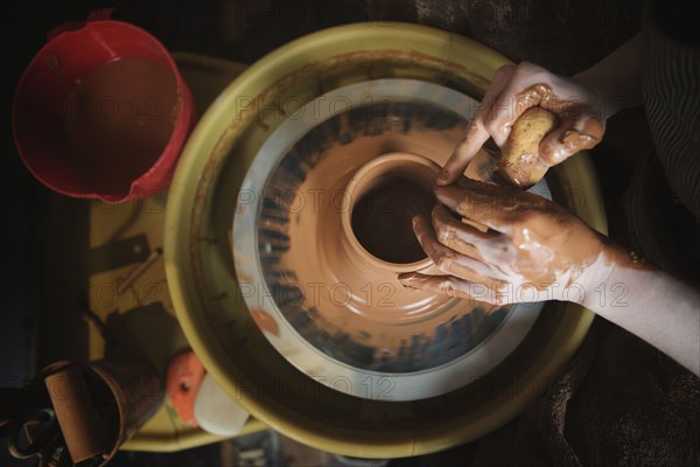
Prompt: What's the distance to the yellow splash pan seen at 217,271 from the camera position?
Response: 72.4 cm.

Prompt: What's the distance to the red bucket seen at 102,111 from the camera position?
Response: 75.1 cm.

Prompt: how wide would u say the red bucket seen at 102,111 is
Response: 19.1 cm.

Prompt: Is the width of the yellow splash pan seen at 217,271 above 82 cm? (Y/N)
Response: N.

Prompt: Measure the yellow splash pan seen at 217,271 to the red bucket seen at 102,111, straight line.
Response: 21.7 cm.

